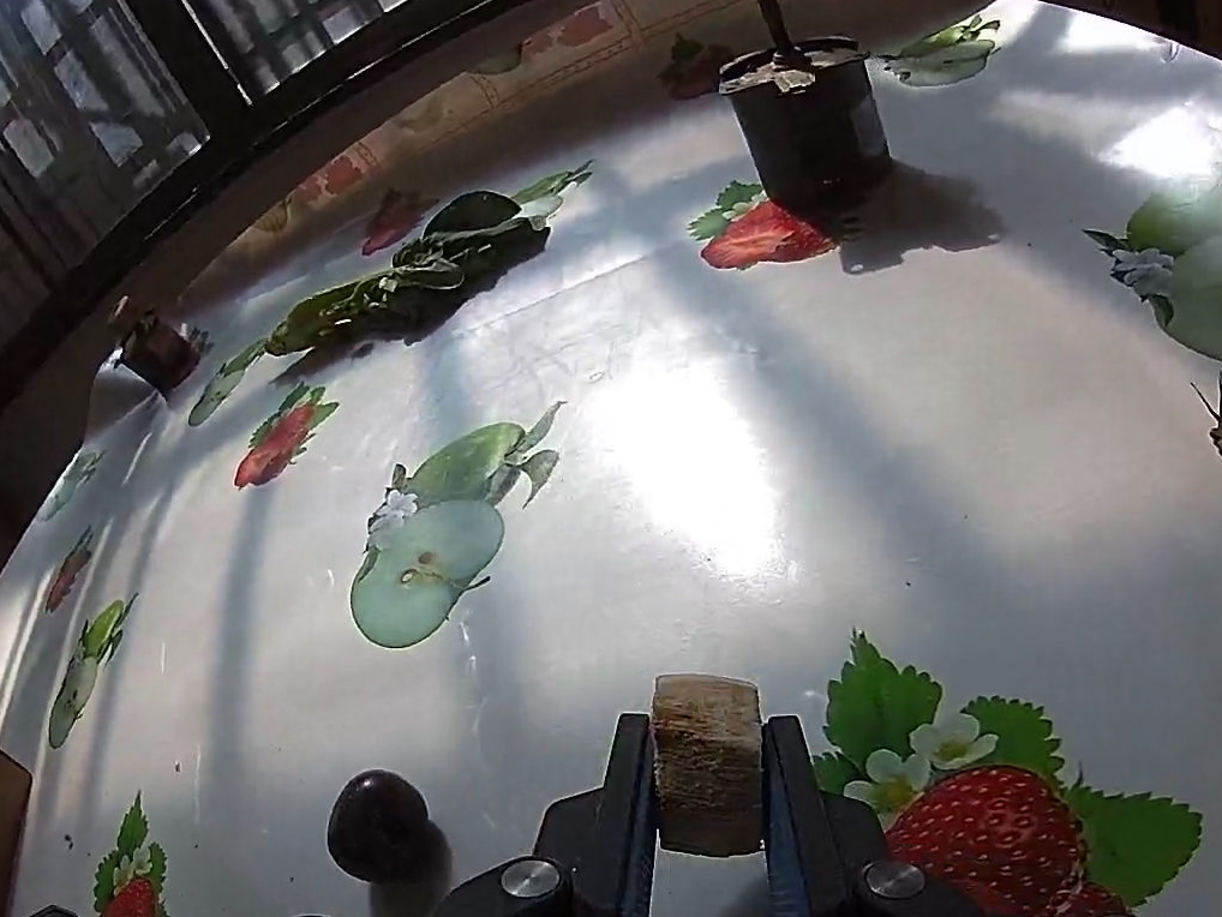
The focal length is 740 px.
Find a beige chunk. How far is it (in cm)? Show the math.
Pixel: (706, 720)
Endpoints: (705, 675), (708, 854)
Span in pixels = sqrt((708 - 705)**2 + (854 - 675)**2) = 179 px
True span ~ 2.8 cm
Depth = focal length * true span / span in pixels = 740 * 2.8 / 179 = 11.6 cm
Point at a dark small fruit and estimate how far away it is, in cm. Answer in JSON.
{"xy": [385, 839], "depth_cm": 14.5}
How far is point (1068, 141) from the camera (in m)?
0.234
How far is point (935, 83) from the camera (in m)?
0.313
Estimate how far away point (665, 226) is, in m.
0.308
